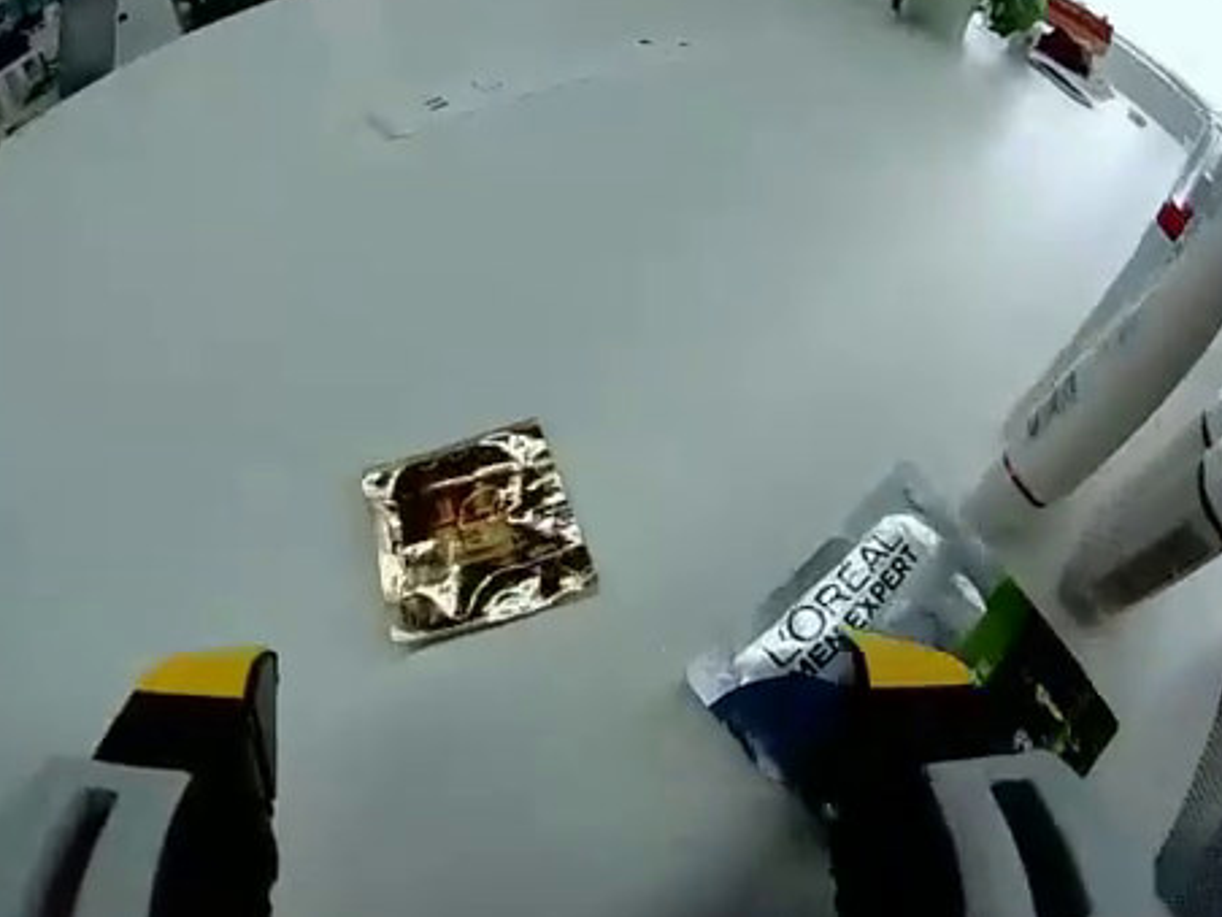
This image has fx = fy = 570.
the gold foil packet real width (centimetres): 6.3
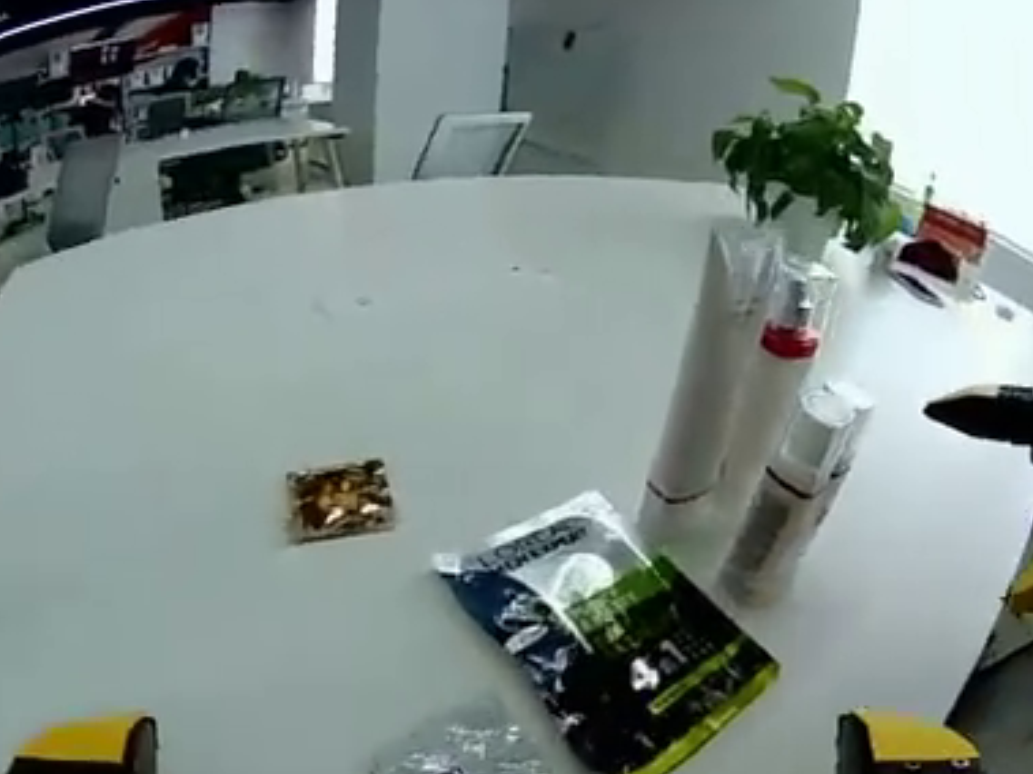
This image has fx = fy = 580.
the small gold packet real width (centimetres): 6.4
